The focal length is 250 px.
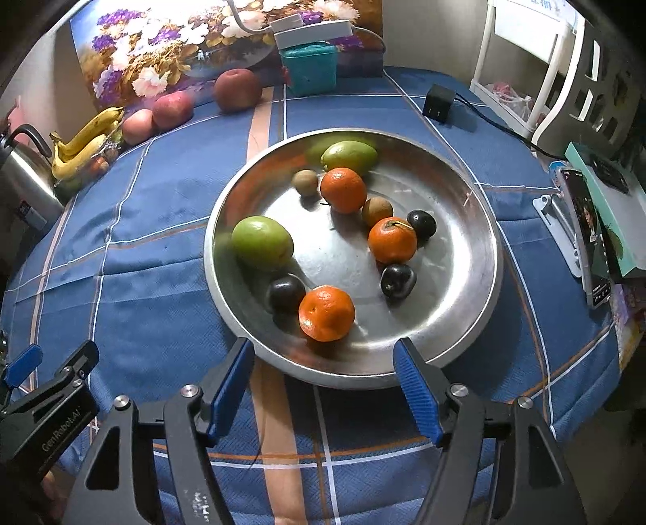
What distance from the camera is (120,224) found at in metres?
0.235

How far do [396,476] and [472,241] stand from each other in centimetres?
19.3

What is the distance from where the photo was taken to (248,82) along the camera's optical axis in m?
0.272

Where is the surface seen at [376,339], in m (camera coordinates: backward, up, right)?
(-0.169, -0.043, 0.039)

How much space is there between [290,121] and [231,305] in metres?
0.254

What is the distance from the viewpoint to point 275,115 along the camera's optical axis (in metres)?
0.288

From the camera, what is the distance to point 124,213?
0.793 feet

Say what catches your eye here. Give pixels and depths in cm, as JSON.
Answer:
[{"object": "steel dish", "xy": [464, 226], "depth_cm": 19.0}]

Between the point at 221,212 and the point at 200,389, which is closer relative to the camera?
the point at 200,389

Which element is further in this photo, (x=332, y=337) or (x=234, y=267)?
(x=234, y=267)

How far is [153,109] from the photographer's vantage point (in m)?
0.284

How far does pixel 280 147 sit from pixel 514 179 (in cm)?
28.8

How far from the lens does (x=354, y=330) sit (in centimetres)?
17.3

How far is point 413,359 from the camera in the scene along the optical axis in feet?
0.297

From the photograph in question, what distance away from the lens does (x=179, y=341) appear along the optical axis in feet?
0.575

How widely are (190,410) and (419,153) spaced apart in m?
0.259

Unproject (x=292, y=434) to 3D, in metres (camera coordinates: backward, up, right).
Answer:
(-0.144, -0.107, -0.020)

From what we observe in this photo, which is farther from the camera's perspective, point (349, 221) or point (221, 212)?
point (349, 221)
